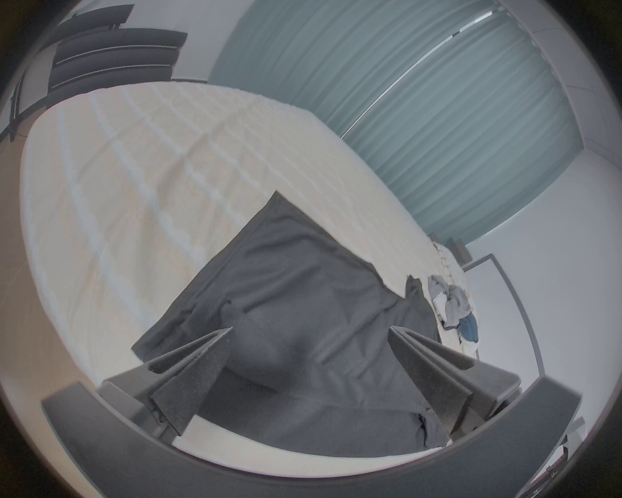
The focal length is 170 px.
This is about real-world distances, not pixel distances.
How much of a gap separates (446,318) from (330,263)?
0.548 m

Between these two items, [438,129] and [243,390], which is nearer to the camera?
[243,390]

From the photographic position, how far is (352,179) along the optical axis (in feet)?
2.024

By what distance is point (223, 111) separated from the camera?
1.059 ft

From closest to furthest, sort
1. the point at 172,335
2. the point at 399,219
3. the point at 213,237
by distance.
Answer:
the point at 172,335 < the point at 213,237 < the point at 399,219

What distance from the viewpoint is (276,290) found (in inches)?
7.18

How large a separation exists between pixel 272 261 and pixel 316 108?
1.564m

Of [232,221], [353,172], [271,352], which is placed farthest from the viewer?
[353,172]

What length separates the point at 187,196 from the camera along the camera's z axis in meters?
0.171

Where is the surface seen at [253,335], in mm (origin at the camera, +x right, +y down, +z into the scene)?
(-51, 79, 140)

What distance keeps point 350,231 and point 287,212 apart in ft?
0.556

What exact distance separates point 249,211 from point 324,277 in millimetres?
140

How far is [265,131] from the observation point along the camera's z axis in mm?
391

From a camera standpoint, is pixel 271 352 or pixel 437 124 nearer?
pixel 271 352

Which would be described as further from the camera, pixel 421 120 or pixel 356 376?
pixel 421 120

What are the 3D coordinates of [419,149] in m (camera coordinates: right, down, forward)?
(0.912, -0.826, 1.121)

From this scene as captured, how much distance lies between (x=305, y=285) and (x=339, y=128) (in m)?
1.502

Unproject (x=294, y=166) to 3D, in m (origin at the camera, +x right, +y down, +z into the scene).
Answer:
(-0.035, -0.197, 0.375)

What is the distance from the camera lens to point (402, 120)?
3.386 feet

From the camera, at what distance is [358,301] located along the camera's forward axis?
0.256 meters

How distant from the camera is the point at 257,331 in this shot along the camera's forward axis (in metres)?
0.144

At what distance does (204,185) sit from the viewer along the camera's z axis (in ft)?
0.639

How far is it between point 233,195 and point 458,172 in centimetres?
175.9
